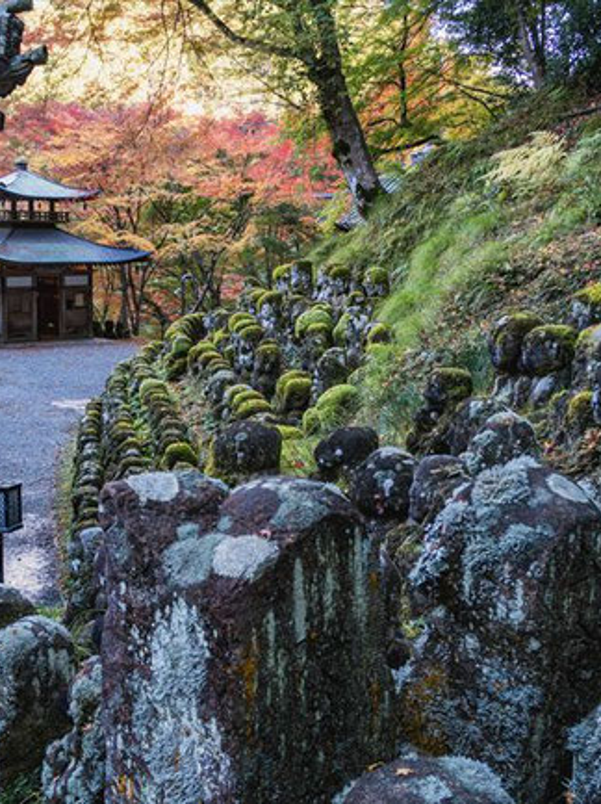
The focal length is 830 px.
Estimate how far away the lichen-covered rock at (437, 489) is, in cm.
377.3
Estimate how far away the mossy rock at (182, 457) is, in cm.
781.2
